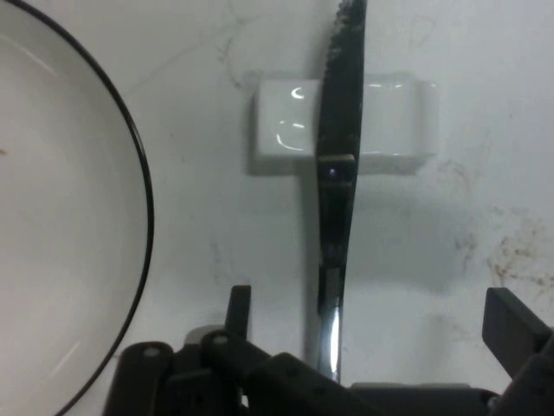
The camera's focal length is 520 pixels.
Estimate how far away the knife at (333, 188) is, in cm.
20.2
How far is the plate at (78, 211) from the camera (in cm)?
19.8
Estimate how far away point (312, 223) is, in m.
0.214
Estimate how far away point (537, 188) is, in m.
0.215
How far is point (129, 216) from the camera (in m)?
0.209
